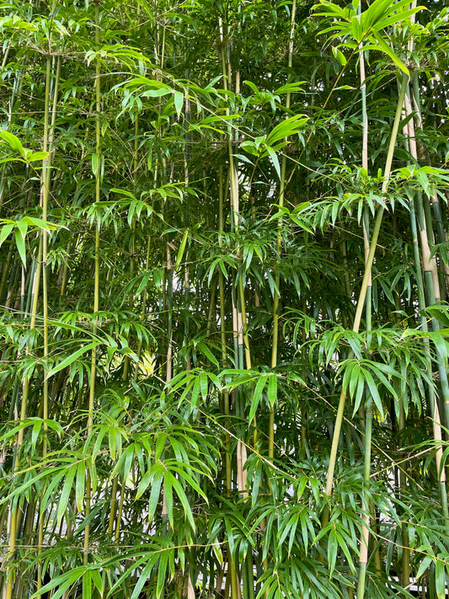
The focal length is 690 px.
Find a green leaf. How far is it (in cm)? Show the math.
Pixel: (73, 357)
Opposite edges: (47, 376), (99, 341)
Apparent span = √((99 − 47)² + (376 − 341)²) = 63 px
Physical span ≈ 17.6 cm
Depth = focal length × physical span / apparent span = 690 × 17.6 / 63 = 192.8 cm
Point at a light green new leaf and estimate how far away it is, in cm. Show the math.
Pixel: (66, 492)
Opposite edges: (58, 525), (73, 464)
Apparent span = √((73 − 58)² + (525 − 464)²) = 63 px
Physical span ≈ 16.3 cm
Depth = focal length × physical span / apparent span = 690 × 16.3 / 63 = 178.5 cm
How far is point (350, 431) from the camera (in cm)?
246.2
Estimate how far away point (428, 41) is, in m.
2.11
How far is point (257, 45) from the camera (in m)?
2.50
